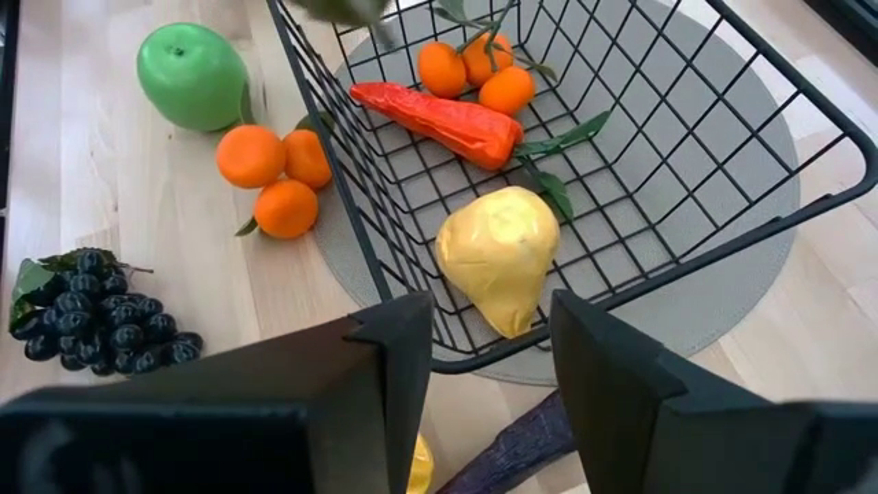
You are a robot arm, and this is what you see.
What is the projected distance from the fingertips to the purple eggplant located at (521, 442) along the approach direction? Reply in plain English.
To be level with the purple eggplant located at (521, 442), the gripper must still advance 3.5 inches.
How should the jaws travel relative to themselves to get to the carrot located at (438, 117)? Reply in plain English.
The gripper-frame move from the fingertips to the carrot located at (438, 117) is 0.4 inches left, 1.1 inches up and 9.7 inches forward.
Say whether the yellow fruit located at (501, 258) is left of the gripper. Answer yes or no.
No.
What advance is still needed to bring the fingertips level with the yellow fruit located at (501, 258)? Reply in plain English.
The fingertips would draw level with the yellow fruit located at (501, 258) after a forward move of 4.9 inches.
In the wrist view, how should the gripper be shifted to sit in line with the purple eggplant located at (521, 442)? Reply in plain English.
To center the purple eggplant located at (521, 442) on the tool axis, the gripper moves 1.4 inches right and 5.0 inches down.
